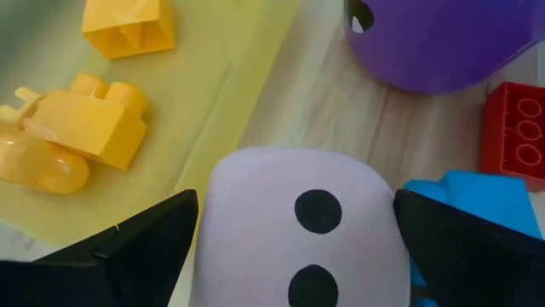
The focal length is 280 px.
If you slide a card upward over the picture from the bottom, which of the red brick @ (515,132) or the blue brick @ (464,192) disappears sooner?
the blue brick
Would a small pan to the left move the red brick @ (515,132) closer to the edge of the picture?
yes
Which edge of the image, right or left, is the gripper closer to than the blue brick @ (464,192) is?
left
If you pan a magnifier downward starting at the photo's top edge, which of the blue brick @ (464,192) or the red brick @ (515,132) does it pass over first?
the red brick
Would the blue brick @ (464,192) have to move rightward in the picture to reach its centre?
no
